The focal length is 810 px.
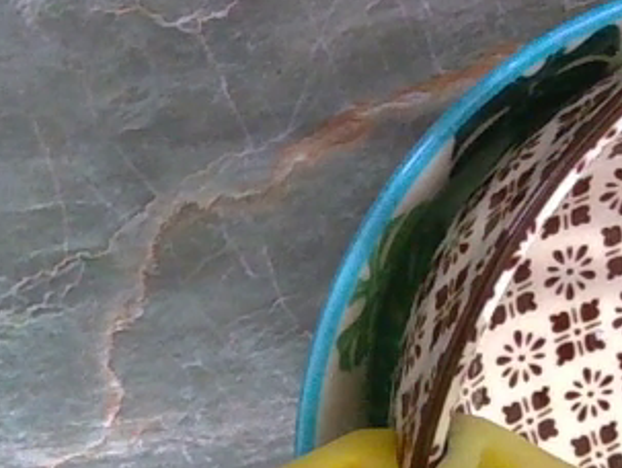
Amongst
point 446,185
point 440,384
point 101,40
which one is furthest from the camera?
point 101,40

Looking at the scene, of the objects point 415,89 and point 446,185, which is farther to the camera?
point 415,89

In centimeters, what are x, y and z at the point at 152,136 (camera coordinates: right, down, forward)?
(-2.7, -1.7, 14.5)

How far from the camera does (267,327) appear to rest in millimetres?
156

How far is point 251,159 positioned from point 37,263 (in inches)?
1.60

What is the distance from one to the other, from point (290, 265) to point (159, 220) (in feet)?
0.08

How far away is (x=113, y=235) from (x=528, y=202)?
8.9 centimetres

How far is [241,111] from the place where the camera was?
0.15 meters

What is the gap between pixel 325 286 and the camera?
6.15 inches

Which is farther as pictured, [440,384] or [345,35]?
[345,35]

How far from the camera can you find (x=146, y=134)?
14.5 cm

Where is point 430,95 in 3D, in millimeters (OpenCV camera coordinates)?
(23, -26, 150)

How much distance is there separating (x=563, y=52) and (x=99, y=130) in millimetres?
83

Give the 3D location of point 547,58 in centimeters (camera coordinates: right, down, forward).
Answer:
(2.9, -2.1, 9.5)

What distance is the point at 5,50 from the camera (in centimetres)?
13.9

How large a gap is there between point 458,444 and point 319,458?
15mm

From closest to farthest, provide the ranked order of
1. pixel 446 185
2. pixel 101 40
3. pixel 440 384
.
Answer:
pixel 440 384 → pixel 446 185 → pixel 101 40

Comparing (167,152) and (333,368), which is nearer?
(333,368)

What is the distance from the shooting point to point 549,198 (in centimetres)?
7.9

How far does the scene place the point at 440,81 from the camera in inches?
5.90

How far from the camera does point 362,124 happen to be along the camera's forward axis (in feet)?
0.49

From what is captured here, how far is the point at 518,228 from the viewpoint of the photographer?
0.259ft
